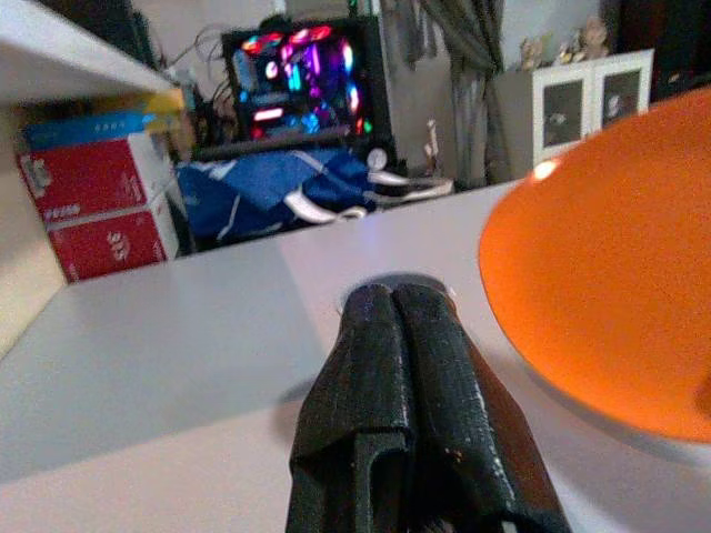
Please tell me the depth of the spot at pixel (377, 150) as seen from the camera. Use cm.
101.6 cm

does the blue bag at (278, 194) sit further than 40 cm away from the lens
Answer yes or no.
yes

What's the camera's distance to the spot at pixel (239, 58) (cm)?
112.5 cm

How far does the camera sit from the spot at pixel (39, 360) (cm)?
46.6 cm

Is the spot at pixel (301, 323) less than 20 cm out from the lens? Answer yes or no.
no

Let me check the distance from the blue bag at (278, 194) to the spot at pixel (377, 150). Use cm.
31.3 cm

